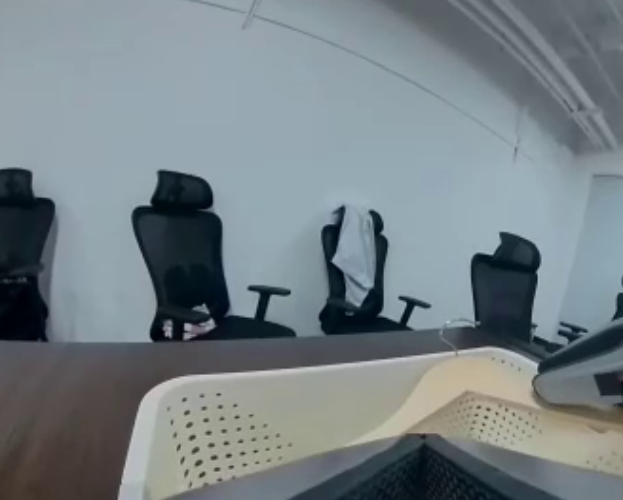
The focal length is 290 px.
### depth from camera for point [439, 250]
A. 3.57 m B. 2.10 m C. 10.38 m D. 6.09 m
B. 2.10 m

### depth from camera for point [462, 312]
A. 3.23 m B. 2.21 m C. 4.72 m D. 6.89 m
B. 2.21 m

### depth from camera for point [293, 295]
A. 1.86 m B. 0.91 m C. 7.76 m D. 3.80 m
A. 1.86 m

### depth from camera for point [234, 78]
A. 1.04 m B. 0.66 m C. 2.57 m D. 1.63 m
D. 1.63 m

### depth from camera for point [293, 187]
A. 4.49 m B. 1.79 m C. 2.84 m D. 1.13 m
B. 1.79 m

